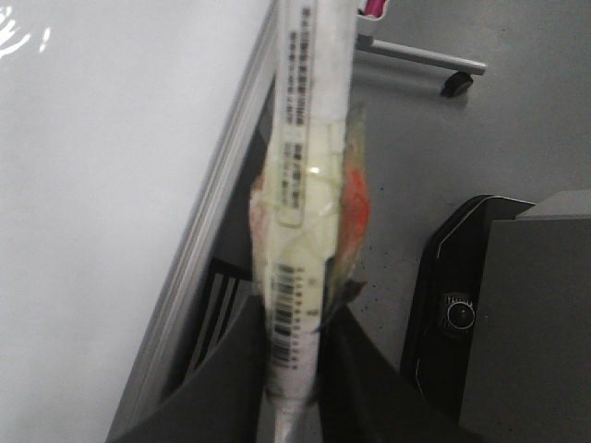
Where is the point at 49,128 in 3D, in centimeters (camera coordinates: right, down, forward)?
(-10.2, -3.1, 19.1)

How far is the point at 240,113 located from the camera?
0.842 feet

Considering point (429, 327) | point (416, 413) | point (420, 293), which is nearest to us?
point (416, 413)

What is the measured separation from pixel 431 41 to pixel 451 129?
0.23 meters

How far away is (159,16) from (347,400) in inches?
8.00

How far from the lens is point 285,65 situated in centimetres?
8.7

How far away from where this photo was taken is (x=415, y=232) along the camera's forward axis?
1.06 m

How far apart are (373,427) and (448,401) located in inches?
35.29

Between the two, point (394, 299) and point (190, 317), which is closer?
point (190, 317)

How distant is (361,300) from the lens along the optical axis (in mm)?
1035

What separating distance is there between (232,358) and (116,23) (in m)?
0.18

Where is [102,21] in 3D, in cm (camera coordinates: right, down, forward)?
(-8.5, -8.0, 20.2)

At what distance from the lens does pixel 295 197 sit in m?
0.09

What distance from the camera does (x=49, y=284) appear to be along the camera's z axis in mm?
195

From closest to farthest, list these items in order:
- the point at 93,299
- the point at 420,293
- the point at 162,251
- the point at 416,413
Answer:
the point at 416,413 → the point at 93,299 → the point at 162,251 → the point at 420,293

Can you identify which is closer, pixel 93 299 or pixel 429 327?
pixel 93 299

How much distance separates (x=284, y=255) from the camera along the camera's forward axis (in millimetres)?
96

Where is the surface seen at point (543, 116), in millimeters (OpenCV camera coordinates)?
(590, -206, 1097)

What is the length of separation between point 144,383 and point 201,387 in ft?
0.57

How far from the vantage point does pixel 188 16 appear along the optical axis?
23.1 centimetres

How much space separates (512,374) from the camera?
0.68 metres

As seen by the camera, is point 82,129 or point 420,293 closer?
point 82,129

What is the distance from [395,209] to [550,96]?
1.524ft
